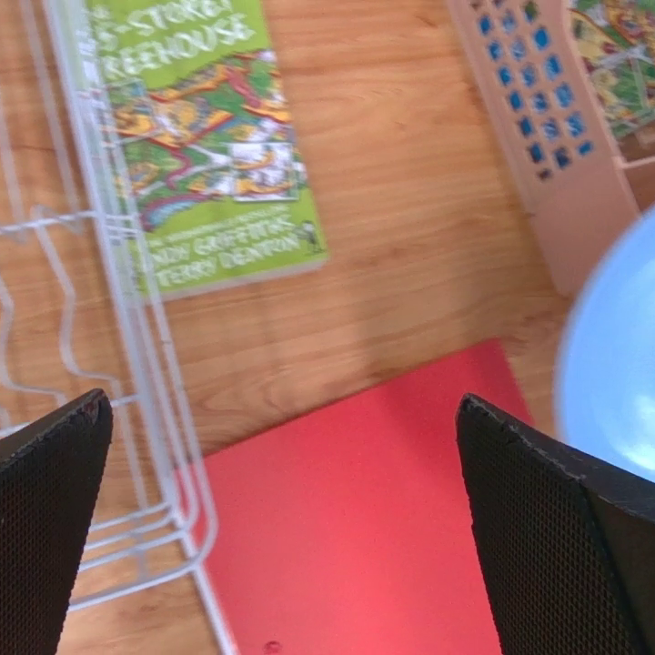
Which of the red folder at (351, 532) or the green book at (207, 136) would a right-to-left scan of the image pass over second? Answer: The green book.
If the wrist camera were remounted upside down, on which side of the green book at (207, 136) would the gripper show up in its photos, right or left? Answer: Left.
